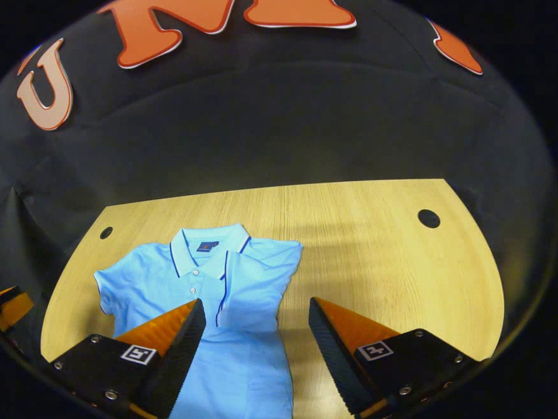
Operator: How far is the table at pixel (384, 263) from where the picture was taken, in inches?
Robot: 11.2 inches
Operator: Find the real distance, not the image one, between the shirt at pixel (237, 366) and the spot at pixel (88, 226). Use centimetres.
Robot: 70.4 centimetres
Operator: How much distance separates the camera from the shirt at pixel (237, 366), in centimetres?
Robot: 17.9 centimetres
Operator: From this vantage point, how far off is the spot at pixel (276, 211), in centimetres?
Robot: 42.1 centimetres
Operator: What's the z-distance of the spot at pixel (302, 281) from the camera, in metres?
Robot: 0.284 metres
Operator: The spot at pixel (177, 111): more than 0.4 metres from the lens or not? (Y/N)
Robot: N
